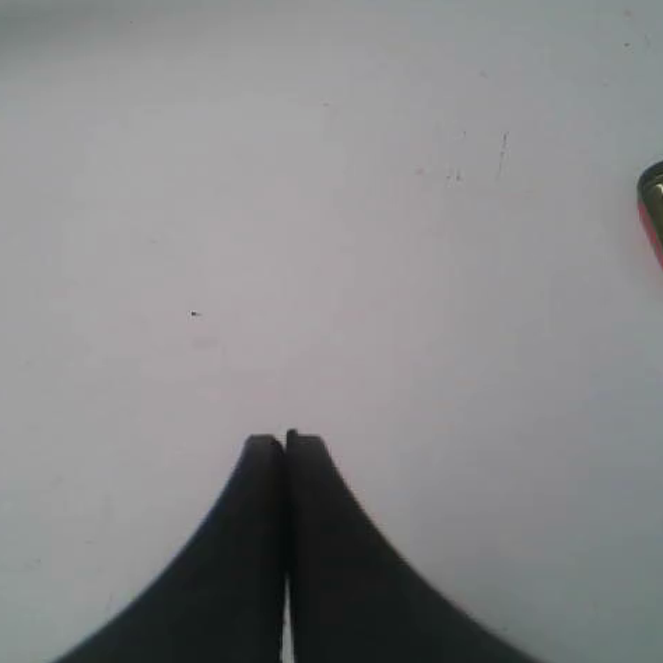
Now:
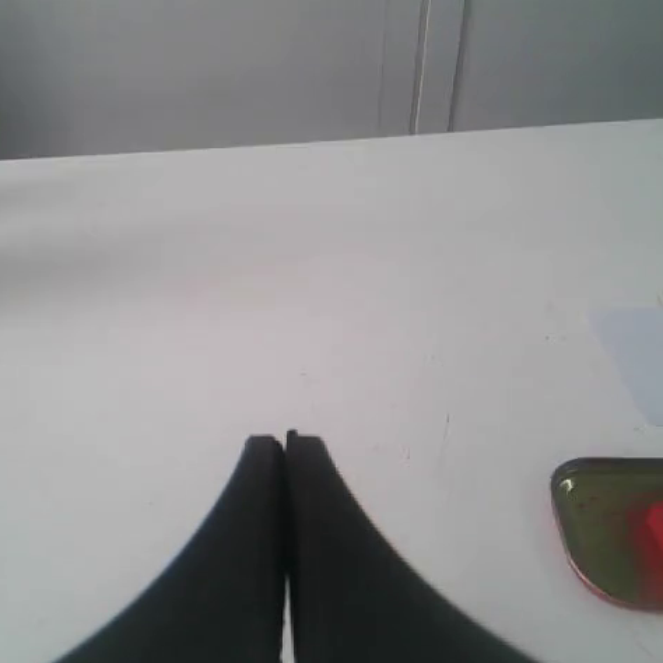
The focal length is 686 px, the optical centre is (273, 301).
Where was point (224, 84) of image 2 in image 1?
out of view
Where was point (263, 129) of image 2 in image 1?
out of view
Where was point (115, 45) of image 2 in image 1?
out of view
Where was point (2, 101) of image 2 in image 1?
out of view
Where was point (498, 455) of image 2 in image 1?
[569, 167]
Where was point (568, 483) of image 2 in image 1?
[660, 188]
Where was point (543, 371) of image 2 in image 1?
[622, 79]
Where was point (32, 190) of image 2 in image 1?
out of view
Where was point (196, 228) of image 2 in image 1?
out of view
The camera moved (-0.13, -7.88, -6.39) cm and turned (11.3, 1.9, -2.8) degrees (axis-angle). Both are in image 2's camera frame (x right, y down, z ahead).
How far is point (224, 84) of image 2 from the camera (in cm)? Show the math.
In image 1: out of view, so can't triangulate
Depth by eye ≈ 87.1 cm
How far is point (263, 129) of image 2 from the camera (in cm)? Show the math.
In image 1: out of view, so can't triangulate
Depth by eye ≈ 90.9 cm
